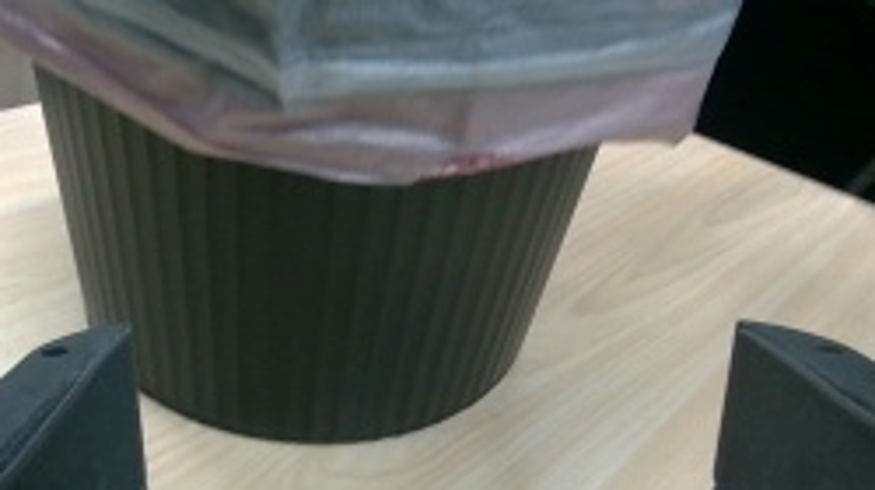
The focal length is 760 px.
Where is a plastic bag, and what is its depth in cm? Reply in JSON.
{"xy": [404, 36], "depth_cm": 17.7}
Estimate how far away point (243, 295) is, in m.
0.23
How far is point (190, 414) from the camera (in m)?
0.28
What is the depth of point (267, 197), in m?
0.21
